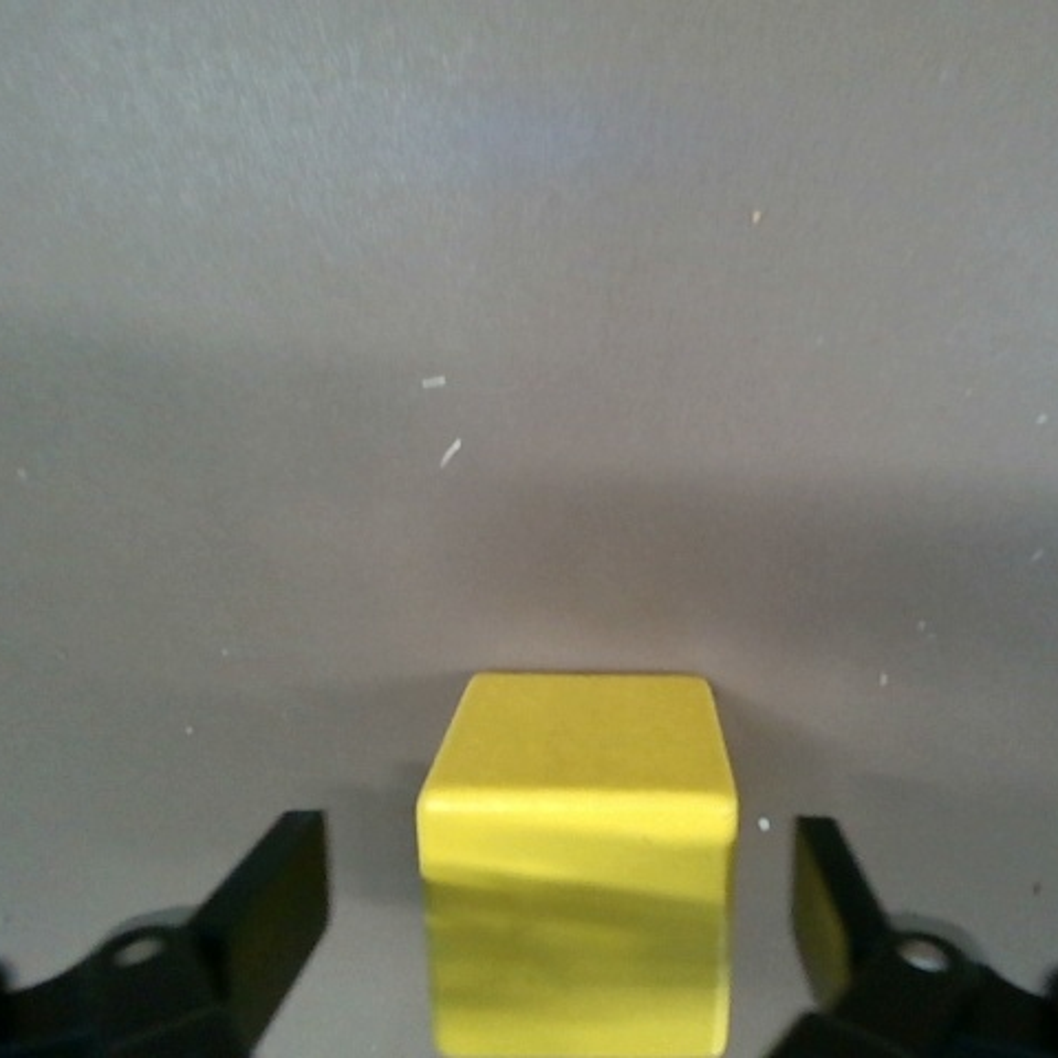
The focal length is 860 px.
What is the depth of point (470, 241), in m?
0.157
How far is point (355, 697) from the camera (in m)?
0.179
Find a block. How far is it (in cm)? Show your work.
Location: (578, 803)
Opposite edges: (422, 865), (732, 865)
Apparent span = 732 − 422 = 310 px
True span ≈ 4.8 cm
Depth = focal length × true span ÷ apparent span = 860 × 4.8 ÷ 310 = 13.3 cm
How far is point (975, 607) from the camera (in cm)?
17.2
